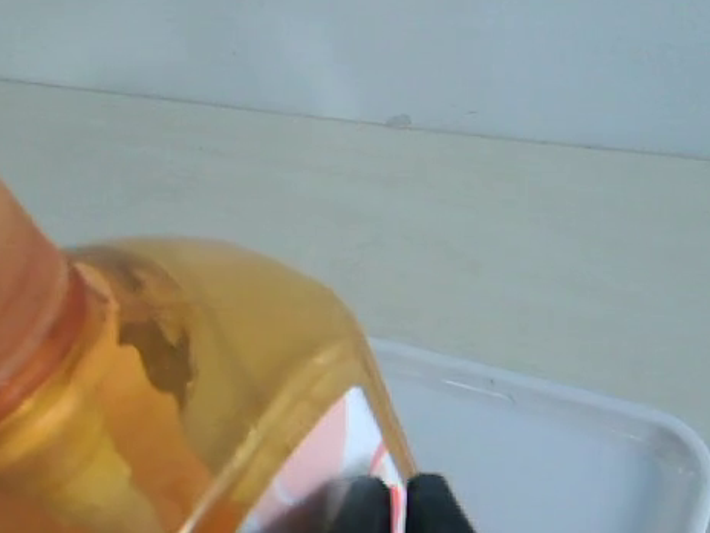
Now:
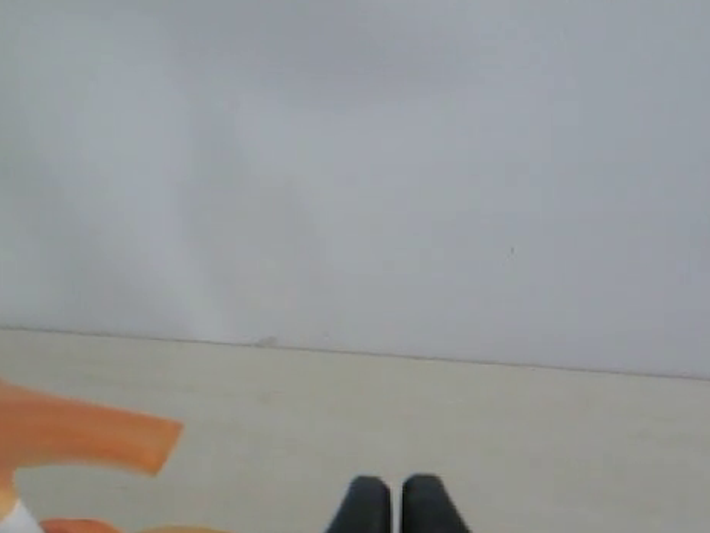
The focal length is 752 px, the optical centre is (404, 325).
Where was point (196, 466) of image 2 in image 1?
[309, 251]
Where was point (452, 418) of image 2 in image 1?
[619, 219]
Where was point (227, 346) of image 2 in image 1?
[357, 125]
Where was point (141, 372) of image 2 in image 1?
[262, 149]
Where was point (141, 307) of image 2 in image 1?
[264, 71]
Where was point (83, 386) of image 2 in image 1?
[201, 160]
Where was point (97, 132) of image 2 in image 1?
out of view
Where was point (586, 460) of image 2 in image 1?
out of view
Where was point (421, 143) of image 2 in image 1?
out of view
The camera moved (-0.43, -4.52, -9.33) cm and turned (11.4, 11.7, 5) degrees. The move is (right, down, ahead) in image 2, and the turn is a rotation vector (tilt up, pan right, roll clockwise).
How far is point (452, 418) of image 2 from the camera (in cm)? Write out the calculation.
In image 1: (619, 219)
Lens distortion: small
Corrected for the turn = (619, 219) rotated by (-11.4, -11.7, -5) degrees = (455, 360)
Parallax in y = 360 − 418 = -58 px
Pixels from centre = 360 − 325 = 35 px
Depth = (focal length × move down − pixels from centre × move ahead) / parallax = (752 × (-4.52) − 35 × (-9.33)) / (-58) = (-3399.04 − (-326.55)) / (-58) = -3072.49 / (-58) = 53.0 cm
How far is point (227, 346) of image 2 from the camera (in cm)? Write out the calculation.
In image 1: (357, 125)
Lens distortion: small
Corrected for the turn = (357, 125) rotated by (-11.4, -11.7, -5) degrees = (191, 287)
Parallax in y = 287 − 346 = -59 px
Pixels from centre = 287 − 325 = -38 px
Depth = (focal length × move down − pixels from centre × move ahead) / parallax = (752 × (-4.52) − (-38) × (-9.33)) / (-59) = (-3399.04 − 354.54) / (-59) = -3753.58 / (-59) = 63.6 cm
